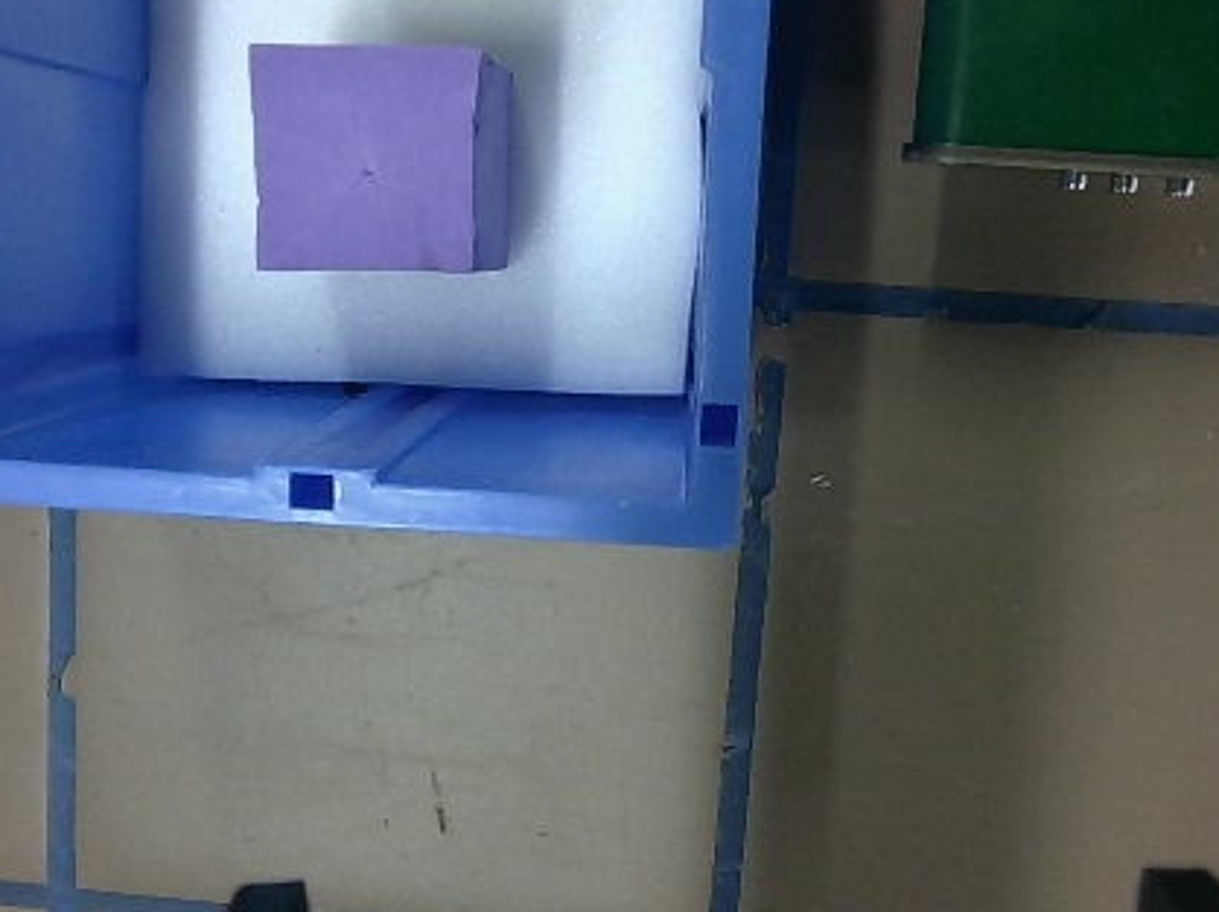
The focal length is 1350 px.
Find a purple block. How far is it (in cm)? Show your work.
Location: (383, 144)
Opposite edges: (258, 160), (508, 160)
Apparent size = 508 - 258 = 250 px
Actual size ≈ 7.0 cm
Distance from the camera = focal length · actual size / apparent size = 1350 · 7.0 / 250 = 37.8 cm
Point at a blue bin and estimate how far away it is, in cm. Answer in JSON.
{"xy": [33, 406], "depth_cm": 36.4}
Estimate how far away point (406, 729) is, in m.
0.477
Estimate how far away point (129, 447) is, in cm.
35.0
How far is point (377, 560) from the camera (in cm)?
46.8
